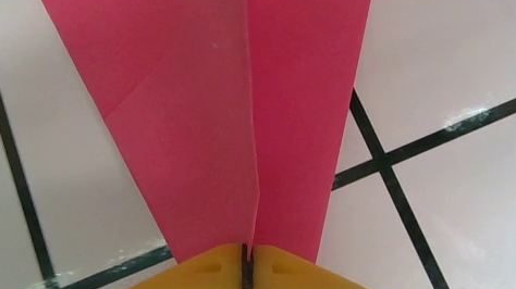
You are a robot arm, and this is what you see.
**Question:** gap between jaw tips and the folded pink paper located at (179,65)?
**Answer:** My estimate: 2.5 inches.

